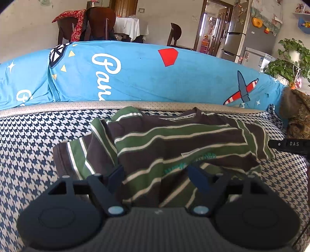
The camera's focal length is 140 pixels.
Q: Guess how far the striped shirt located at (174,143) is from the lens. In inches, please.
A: 12 inches
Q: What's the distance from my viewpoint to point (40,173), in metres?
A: 0.20 metres
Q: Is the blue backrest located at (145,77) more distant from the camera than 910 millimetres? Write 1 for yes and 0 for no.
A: 0
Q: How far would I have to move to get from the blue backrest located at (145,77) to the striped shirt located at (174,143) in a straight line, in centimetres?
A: 20 centimetres
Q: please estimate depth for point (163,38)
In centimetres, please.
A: 321 centimetres
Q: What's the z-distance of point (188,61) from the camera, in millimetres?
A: 383 millimetres
